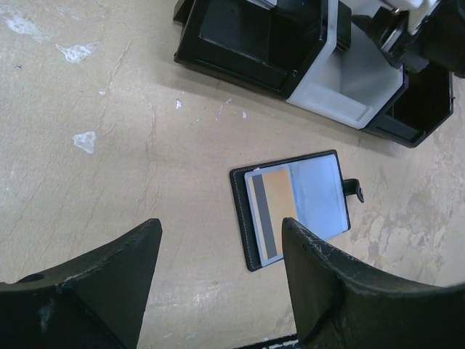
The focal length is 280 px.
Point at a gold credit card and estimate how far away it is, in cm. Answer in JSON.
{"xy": [270, 188], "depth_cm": 29.3}
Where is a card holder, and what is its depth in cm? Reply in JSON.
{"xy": [309, 196], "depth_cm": 32.0}
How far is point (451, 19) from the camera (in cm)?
20.7
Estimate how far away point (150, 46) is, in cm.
24.8
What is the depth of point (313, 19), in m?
0.258
